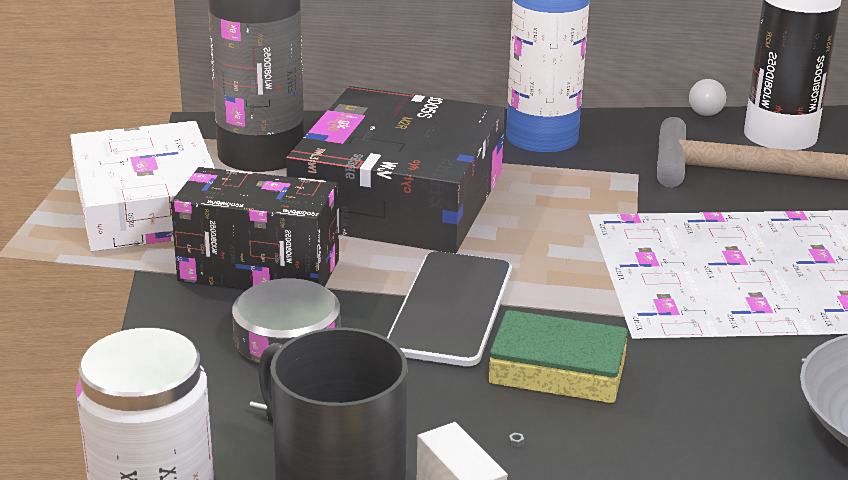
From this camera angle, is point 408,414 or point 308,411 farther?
point 408,414

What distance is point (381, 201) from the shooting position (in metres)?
1.229

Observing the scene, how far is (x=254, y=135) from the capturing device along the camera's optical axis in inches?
53.08

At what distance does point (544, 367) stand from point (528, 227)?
259 millimetres

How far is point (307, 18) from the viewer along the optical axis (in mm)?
1651

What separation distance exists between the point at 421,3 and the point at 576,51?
328mm

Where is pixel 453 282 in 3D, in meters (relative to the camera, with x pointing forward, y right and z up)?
(1.176, 0.025, -0.036)

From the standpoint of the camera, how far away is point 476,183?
126.9 centimetres

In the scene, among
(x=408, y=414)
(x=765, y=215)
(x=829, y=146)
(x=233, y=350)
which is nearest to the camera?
(x=408, y=414)

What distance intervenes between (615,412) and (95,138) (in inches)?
22.99

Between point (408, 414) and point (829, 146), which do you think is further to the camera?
point (829, 146)

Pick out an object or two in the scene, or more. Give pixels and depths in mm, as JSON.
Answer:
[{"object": "sponge", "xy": [558, 356], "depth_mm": 1045}, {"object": "phone", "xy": [451, 308], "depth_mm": 1140}]

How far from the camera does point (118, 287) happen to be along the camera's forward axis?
2623 millimetres

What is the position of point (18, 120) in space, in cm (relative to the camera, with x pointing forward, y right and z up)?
(326.5, -95.6, 28.2)

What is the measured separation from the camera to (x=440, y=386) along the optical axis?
1.060 meters

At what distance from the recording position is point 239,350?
1.088m

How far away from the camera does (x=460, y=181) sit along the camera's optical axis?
1204mm

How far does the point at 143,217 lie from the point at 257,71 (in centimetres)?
18.9
